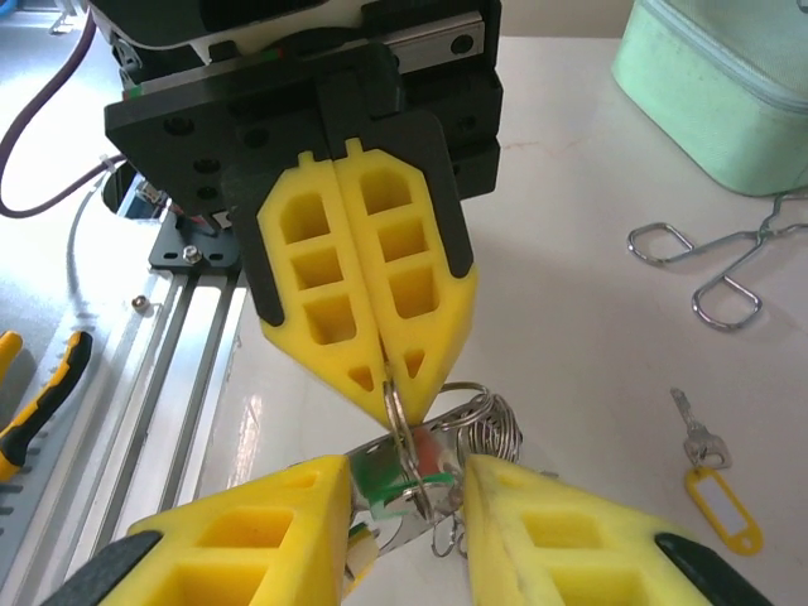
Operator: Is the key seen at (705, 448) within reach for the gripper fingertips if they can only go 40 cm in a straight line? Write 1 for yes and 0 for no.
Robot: 1
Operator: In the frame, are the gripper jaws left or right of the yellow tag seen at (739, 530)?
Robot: Left
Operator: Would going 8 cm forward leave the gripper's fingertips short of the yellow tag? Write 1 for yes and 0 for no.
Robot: 1
